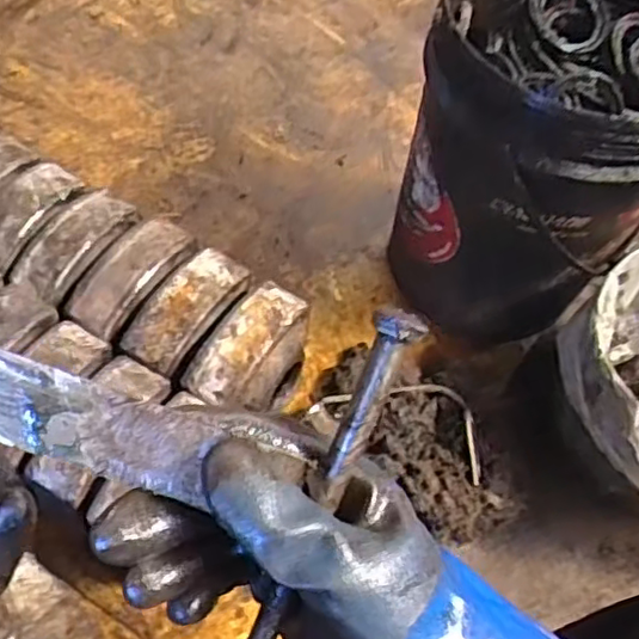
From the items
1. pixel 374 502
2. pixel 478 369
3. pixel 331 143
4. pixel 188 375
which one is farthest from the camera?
pixel 331 143

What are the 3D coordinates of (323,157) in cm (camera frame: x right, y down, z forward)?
(0.2, -25.5, 124.8)

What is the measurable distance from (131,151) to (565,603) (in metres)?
0.90

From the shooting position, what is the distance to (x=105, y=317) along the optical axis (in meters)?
0.81

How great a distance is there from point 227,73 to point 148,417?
1137mm

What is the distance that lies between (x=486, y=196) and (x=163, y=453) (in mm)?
663

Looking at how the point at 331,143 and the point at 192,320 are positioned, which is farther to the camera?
the point at 331,143

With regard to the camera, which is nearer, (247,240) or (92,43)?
(247,240)

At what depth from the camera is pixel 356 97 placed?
1333 mm

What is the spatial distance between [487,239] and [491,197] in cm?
6.5

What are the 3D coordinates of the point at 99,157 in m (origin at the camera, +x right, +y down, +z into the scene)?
(-0.345, -0.251, 1.185)

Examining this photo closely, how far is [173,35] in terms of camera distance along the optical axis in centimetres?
135.3

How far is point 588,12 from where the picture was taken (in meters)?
0.91

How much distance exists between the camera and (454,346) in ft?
3.46

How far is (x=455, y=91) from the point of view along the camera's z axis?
823 millimetres

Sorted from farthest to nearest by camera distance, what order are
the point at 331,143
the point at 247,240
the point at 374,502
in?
the point at 331,143
the point at 247,240
the point at 374,502

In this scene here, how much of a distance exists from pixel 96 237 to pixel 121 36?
0.62m

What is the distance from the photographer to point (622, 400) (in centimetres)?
85.3

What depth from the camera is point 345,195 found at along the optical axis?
1213mm

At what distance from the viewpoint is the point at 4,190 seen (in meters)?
0.87

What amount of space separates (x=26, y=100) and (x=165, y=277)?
1.943ft

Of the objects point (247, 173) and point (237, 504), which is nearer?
point (237, 504)

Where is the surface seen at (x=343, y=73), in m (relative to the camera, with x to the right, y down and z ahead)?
(0.036, -0.416, 1.364)
